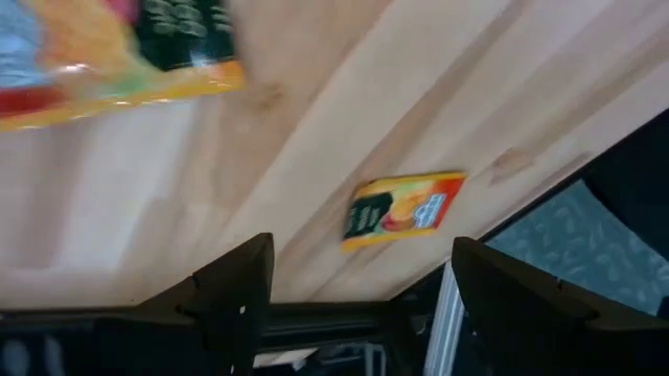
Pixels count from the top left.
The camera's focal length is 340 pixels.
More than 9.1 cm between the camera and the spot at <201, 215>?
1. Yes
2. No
1. Yes
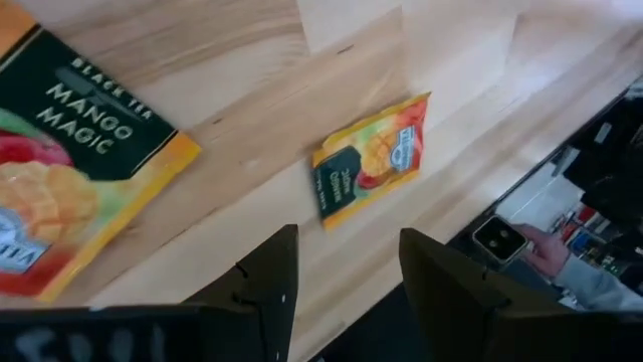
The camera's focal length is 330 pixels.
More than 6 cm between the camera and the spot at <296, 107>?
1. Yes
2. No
1. Yes
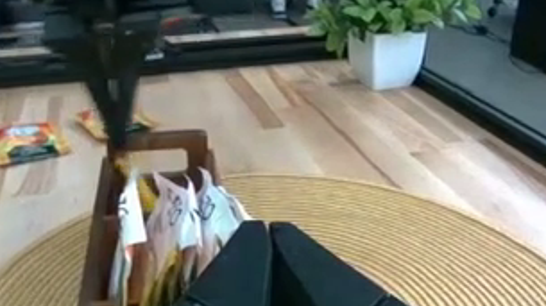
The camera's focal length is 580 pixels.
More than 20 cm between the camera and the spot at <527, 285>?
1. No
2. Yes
2. Yes
